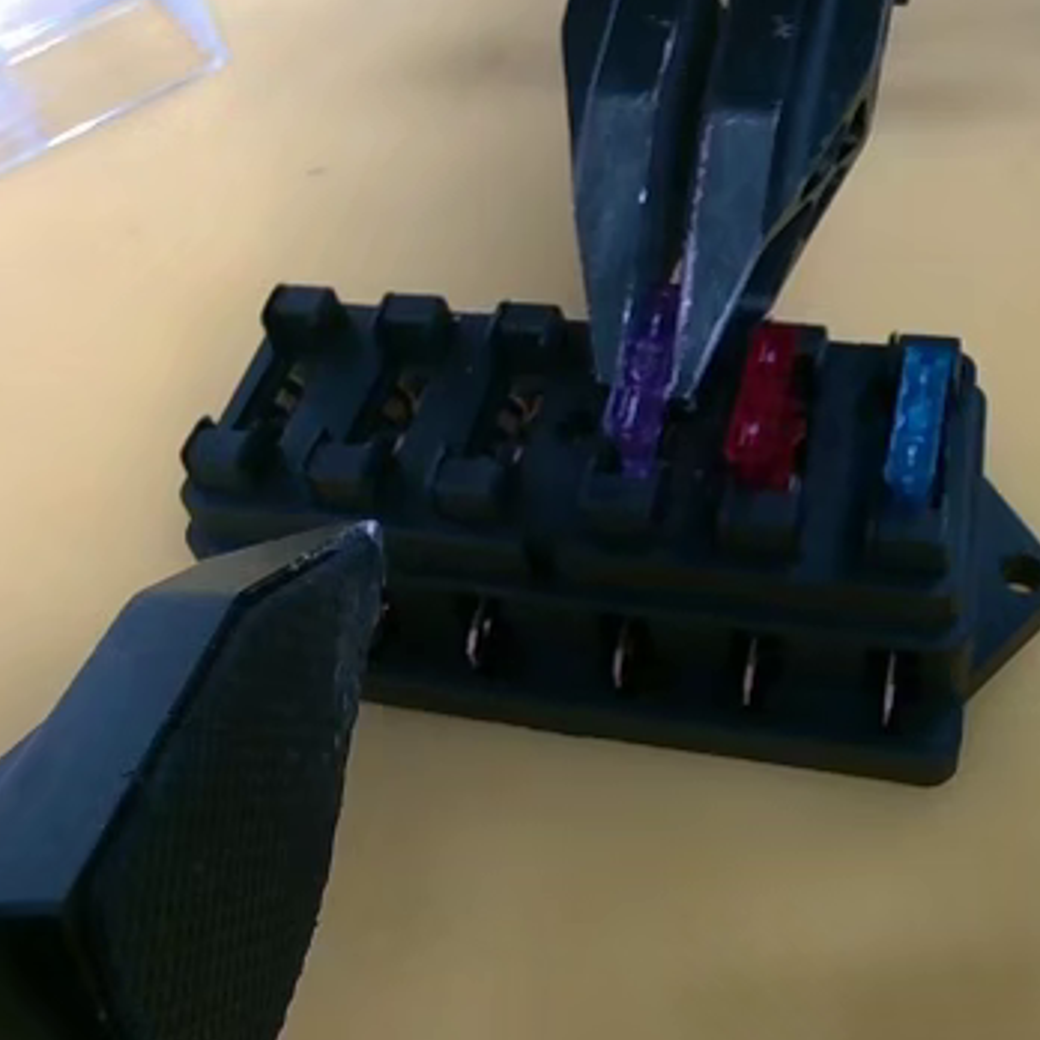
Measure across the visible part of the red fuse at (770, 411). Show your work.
Real size ~ 1.9 cm
Edges: (751, 488), (792, 326)
Size in pixels = sqrt((792 - 751)**2 + (488 - 326)**2) = 167 px
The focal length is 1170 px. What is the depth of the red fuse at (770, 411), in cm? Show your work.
Depth = focal length * real size / size in pixels = 1170 * 1.9 / 167 = 13.3 cm
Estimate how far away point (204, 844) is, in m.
0.067
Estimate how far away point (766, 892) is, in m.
0.125
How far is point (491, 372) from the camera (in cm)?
13.8
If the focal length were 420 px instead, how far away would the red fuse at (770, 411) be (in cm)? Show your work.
Depth = focal length * real size / size in pixels = 420 * 1.9 / 167 = 4.8 cm
